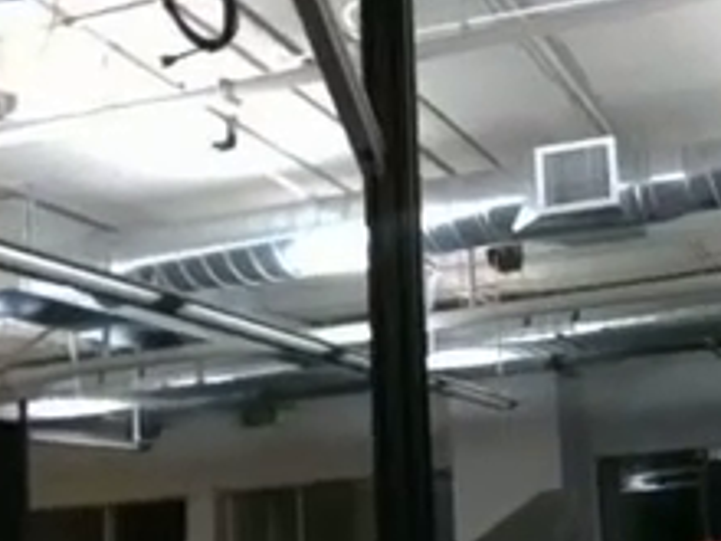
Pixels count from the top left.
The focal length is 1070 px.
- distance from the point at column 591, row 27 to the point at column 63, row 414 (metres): 3.40
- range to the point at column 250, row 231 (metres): 4.80
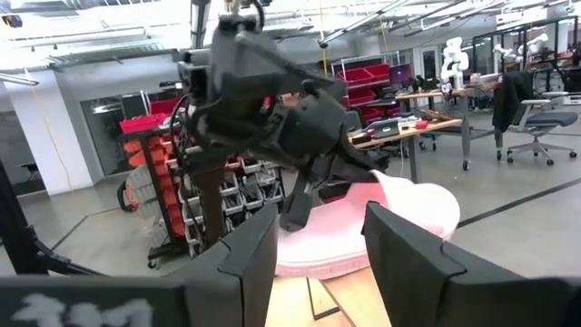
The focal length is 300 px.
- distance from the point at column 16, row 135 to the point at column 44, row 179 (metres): 0.80
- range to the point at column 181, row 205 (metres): 2.46
